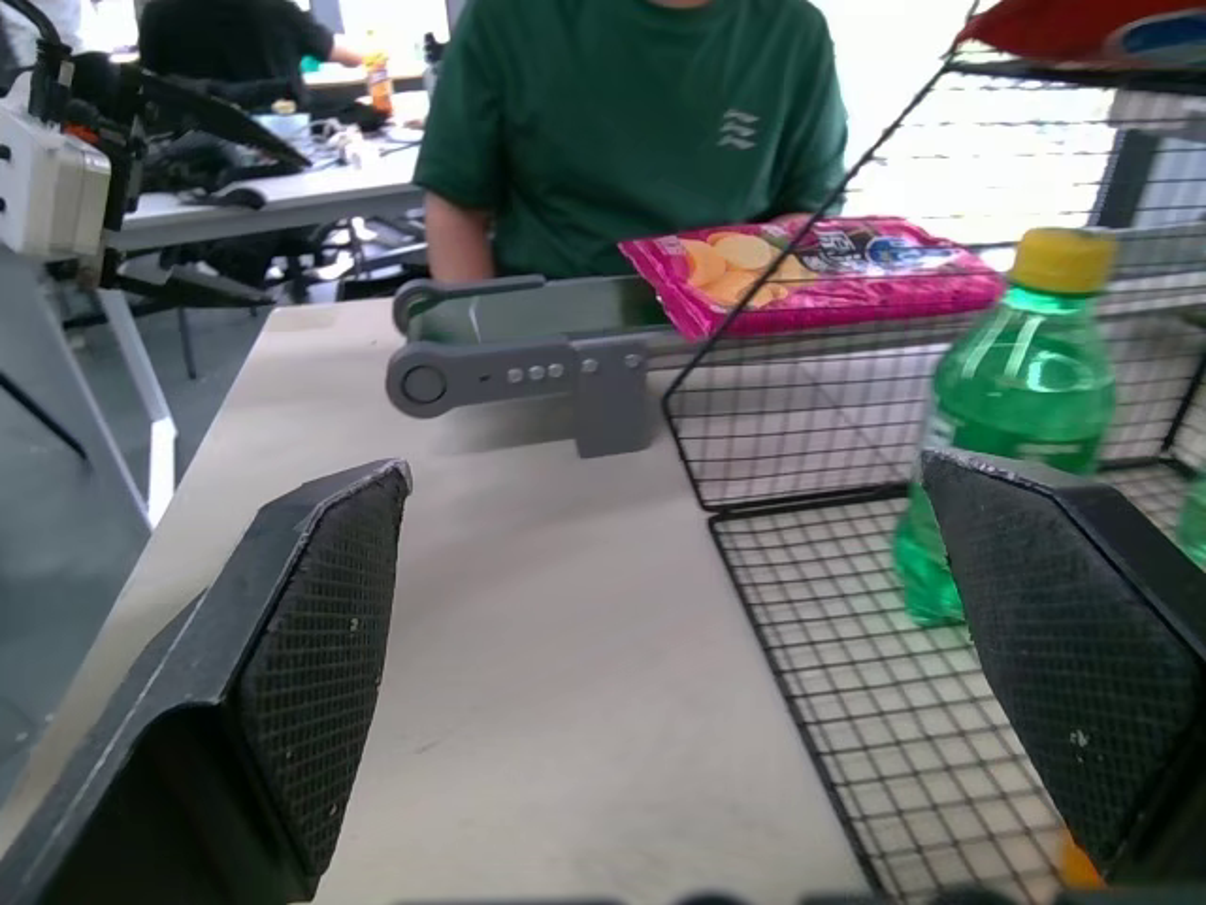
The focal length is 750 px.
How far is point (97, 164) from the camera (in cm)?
30.1
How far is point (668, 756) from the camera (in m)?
0.258
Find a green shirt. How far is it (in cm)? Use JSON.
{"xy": [634, 125], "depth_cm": 84.5}
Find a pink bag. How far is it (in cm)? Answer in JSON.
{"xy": [811, 263], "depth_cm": 44.8}
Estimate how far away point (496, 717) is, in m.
0.274
